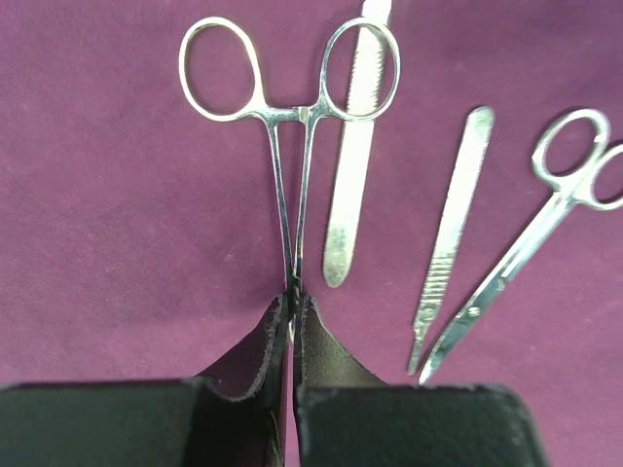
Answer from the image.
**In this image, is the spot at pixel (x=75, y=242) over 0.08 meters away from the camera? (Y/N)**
Y

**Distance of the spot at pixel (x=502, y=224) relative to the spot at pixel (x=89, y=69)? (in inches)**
6.0 inches

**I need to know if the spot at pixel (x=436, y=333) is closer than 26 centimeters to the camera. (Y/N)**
Y

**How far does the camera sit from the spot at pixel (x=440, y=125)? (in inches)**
5.1 inches

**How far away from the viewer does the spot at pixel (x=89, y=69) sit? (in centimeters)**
10.8 centimeters

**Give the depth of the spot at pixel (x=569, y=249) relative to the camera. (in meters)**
0.161 meters

